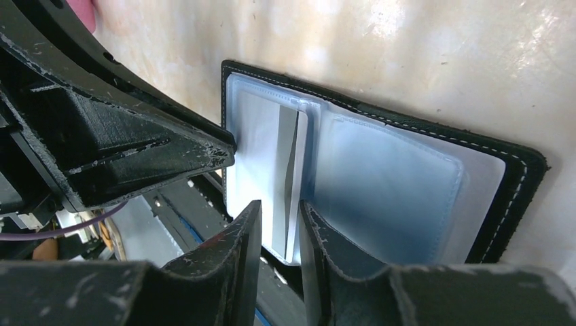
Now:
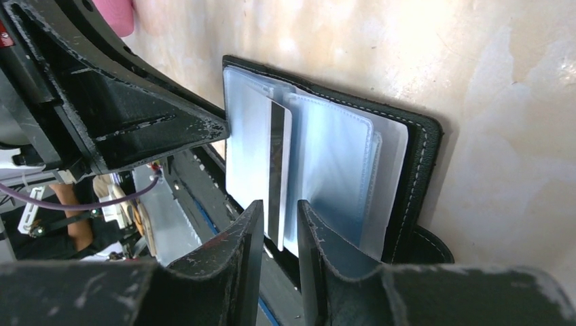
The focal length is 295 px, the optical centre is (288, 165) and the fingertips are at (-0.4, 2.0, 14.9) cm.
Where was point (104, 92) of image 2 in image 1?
[77, 113]
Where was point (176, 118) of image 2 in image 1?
[169, 143]
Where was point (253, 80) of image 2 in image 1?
[272, 94]
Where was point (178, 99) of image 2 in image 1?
[172, 120]
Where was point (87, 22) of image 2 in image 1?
[54, 23]
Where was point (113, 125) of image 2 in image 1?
[91, 152]
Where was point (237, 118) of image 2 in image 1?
[244, 134]
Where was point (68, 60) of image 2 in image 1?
[28, 74]
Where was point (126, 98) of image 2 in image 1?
[107, 121]
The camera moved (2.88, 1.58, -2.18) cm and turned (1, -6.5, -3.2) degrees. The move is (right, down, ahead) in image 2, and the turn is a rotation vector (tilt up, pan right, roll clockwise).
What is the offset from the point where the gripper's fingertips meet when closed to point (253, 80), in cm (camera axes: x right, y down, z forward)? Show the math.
Match in image 1: (272, 94)
Lens distortion: small
Without the rotation = (272, 94) rotated by (-1, 6.5, 3.2) degrees = (309, 100)
Disparity in x = 309 - 253 = 56 px
Pixels from centre = 309 - 288 = 21 px
Depth = (focal length · move right - pixels from centre · move ahead) / disparity = (295 · 2.88 - 21 · (-2.18)) / 56 = (849.6 - (-45.78)) / 56 = 895.38 / 56 = 16.0 cm
Right of the camera = (x - centre x) · depth / focal length = (253 - 288) · 16.0 / 295 = -1.9 cm
Down from the camera = (y - centre y) · depth / focal length = (80 - 165) · 16.0 / 295 = -4.6 cm
Offset = (right, down, depth) - fingertips = (-1.9, -4.6, 16.0) - (-0.4, 2.0, 14.9) = (-1.5, -6.6, 1.1) cm
Is that point where the fingertips would close? no
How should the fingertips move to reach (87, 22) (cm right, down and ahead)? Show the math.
Match in image 1: (54, 23)
Lens distortion: small
Without the rotation = (54, 23) rotated by (-1, 6.5, 3.2) degrees = (113, 29)
Disparity in x = 113 - 87 = 26 px
Pixels from centre = 113 - 288 = -175 px
Depth = (focal length · move right - pixels from centre · move ahead) / disparity = (295 · 2.88 - (-175) · (-2.18)) / 26 = (849.6 - 381.5) / 26 = 468.1 / 26 = 18.0 cm
Right of the camera ≈ -12.5 cm
Down from the camera ≈ -8.8 cm
Offset = (right, down, depth) - fingertips = (-12.5, -8.8, 18.0) - (-0.4, 2.0, 14.9) = (-12.1, -10.8, 3.1) cm
Is that point where the fingertips would close? no
